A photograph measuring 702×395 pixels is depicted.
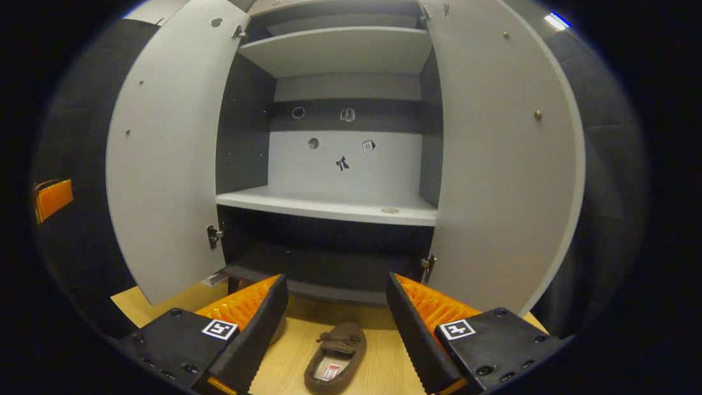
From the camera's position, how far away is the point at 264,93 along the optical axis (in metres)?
0.544

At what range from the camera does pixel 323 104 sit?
61.0 cm

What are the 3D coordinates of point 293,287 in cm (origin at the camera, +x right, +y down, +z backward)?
(-11.7, 21.5, -37.8)

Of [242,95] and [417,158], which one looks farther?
[417,158]

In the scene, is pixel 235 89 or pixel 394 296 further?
pixel 235 89

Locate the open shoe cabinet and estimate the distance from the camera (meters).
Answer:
(337,148), 0.636 meters

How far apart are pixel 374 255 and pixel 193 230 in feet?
1.579

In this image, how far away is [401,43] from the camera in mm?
365

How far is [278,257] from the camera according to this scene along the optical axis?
50.0 cm

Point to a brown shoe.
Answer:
[335,359]

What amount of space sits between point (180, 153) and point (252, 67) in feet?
1.258

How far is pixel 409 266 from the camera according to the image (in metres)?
0.515

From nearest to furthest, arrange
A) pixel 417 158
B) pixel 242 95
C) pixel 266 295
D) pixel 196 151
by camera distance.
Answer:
1. pixel 266 295
2. pixel 196 151
3. pixel 242 95
4. pixel 417 158

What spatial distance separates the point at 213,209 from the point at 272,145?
0.365 metres

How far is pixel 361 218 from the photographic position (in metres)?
0.349

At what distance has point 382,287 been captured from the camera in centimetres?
41.0

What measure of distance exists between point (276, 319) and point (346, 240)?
528 mm

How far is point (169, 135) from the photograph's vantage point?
0.236 m

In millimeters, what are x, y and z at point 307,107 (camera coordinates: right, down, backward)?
(-143, -343, -615)
